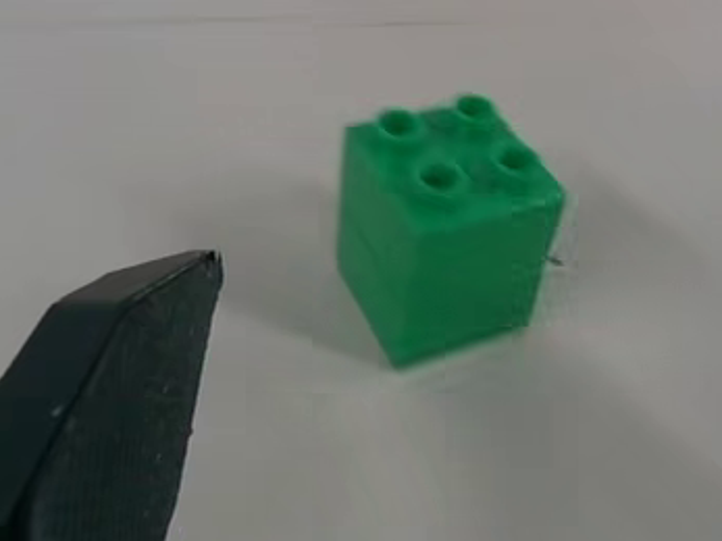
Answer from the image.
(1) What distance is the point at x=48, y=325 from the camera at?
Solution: The camera is 3.0 in from the point at x=48, y=325.
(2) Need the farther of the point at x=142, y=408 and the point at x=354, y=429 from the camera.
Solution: It's the point at x=354, y=429.
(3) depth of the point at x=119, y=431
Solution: It's roughly 2.9 in from the lens.
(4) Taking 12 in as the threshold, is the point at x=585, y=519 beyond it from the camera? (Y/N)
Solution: N
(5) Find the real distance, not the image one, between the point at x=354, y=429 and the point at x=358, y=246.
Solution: Roughly 1.4 in.
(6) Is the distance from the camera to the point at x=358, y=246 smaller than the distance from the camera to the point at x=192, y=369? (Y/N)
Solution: N
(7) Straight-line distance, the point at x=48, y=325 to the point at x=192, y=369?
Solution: My estimate is 0.8 in.
